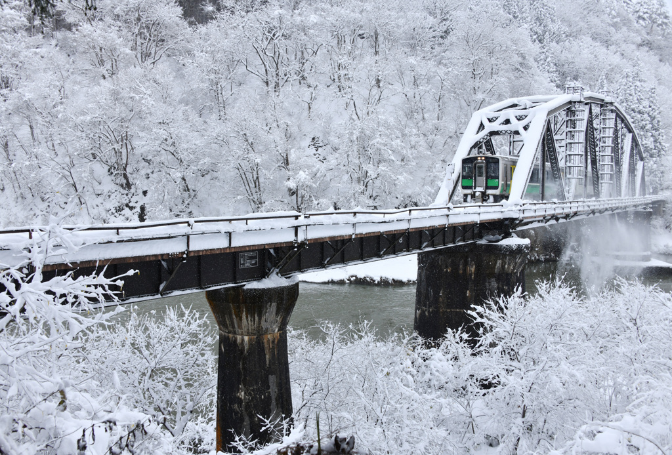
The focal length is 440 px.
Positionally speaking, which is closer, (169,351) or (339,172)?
(169,351)

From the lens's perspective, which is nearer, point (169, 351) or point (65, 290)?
point (65, 290)

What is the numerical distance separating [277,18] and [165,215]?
886 inches

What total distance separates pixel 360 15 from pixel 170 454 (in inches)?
1943

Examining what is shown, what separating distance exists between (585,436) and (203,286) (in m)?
8.36

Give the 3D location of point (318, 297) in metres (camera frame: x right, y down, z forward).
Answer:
(-1.22, 4.89, 30.95)

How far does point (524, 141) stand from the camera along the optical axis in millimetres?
29047

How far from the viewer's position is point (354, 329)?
2148cm

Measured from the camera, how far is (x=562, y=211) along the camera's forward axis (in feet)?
92.5

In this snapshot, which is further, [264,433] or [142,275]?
[264,433]

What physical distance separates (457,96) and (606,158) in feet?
61.8

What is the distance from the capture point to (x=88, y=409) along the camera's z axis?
483 cm

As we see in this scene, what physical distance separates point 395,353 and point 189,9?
218 feet

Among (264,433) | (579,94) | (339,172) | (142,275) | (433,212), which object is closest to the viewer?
(142,275)

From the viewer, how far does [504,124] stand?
1292 inches

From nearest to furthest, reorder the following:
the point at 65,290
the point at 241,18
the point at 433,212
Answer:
the point at 65,290 < the point at 433,212 < the point at 241,18

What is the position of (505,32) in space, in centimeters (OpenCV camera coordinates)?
(1719, -1978, 4484)

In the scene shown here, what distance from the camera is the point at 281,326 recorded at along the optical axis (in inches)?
490

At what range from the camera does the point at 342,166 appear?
39.0 meters

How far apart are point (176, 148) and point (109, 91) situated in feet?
24.1

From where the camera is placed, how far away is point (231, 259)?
11.3 m

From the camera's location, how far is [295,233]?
473 inches

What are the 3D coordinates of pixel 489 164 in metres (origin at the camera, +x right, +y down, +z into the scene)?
(10.07, -4.12, 29.09)
